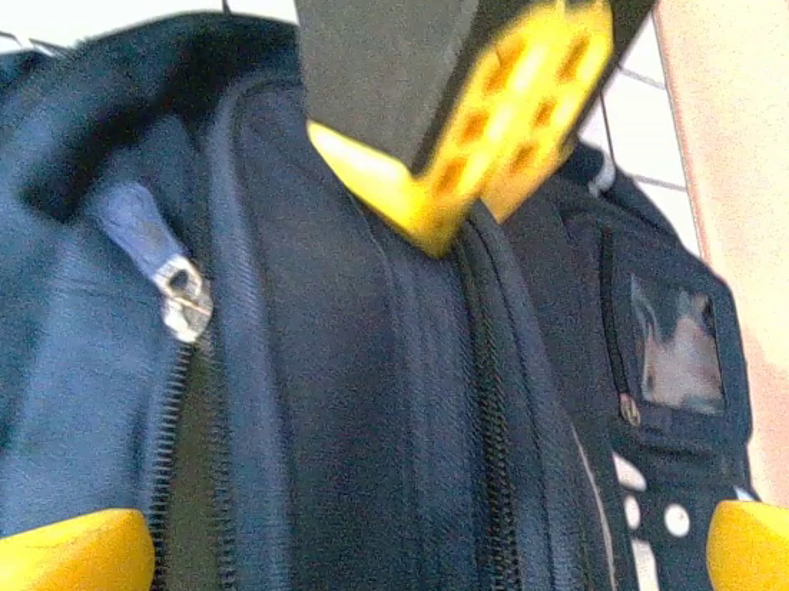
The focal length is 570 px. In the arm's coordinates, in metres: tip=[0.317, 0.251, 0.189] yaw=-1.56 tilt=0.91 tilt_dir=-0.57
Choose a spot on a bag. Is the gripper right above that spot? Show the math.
Bag: pixel (201, 344)
Spot straight below the gripper: (364, 526)
Gap right in the picture ≈ -0.030 m
Gap up in the picture ≈ 0.035 m
Picture right, in the arm's axes = (cos(yaw), sin(yaw)) = (cos(-1.56), sin(-1.56)) = (0.011, -1.000)
Picture up, in the arm's axes = (-sin(yaw), cos(yaw)) = (1.000, 0.011)
Move = gap right · picture right + gap up · picture up = -0.030 · (0.011, -1.000) + 0.035 · (1.000, 0.011) = (0.035, 0.030) m
Goal = tip + move = (0.317, 0.251) + (0.035, 0.030) = (0.352, 0.281) m
Length of the move = √(0.035² + 0.030²) = 0.046 m
Lined up (within 0.02 m)? 0.046 ≥ 0.02, so no
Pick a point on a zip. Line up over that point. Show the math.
Zip: pixel (123, 211)
Spot straight below the gripper: (364, 526)
Gap right in the picture ≈ -0.045 m
Gap up in the picture ≈ 0.070 m
Picture right, in the arm's axes = (cos(yaw), sin(yaw)) = (cos(-1.56), sin(-1.56)) = (0.011, -1.000)
Picture up, in the arm's axes = (-sin(yaw), cos(yaw)) = (1.000, 0.011)
Move = gap right · picture right + gap up · picture up = -0.045 · (0.011, -1.000) + 0.070 · (1.000, 0.011) = (0.070, 0.046) m
Goal = tip + move = (0.317, 0.251) + (0.070, 0.046) = (0.387, 0.297) m
Length of the move = √(0.070² + 0.046²) = 0.084 m
Lined up already (within 0.02 m)? 0.084 ≥ 0.02, so no
